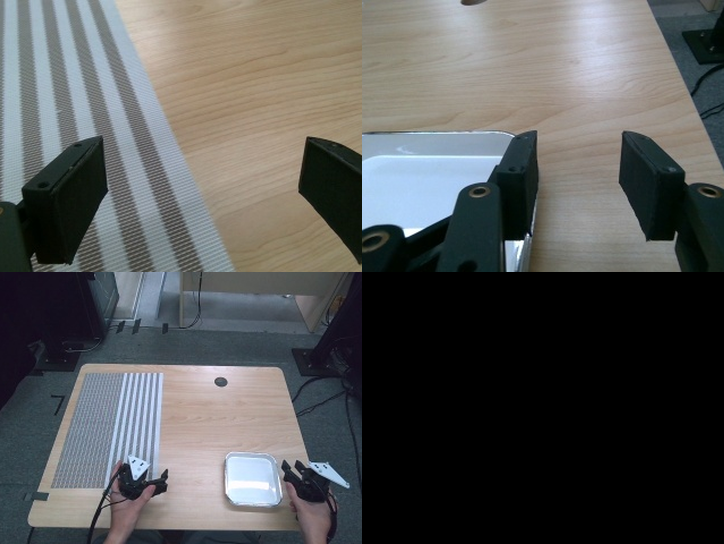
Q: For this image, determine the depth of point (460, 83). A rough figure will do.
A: 26 cm.
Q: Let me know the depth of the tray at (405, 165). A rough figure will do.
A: 19 cm.
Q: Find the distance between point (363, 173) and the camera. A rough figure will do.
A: 19 cm.
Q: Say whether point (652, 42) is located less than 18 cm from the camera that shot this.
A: No.
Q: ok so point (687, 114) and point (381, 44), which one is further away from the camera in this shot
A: Point (381, 44).
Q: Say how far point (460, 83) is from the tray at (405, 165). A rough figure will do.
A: 10 cm.
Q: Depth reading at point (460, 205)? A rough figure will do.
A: 7 cm.
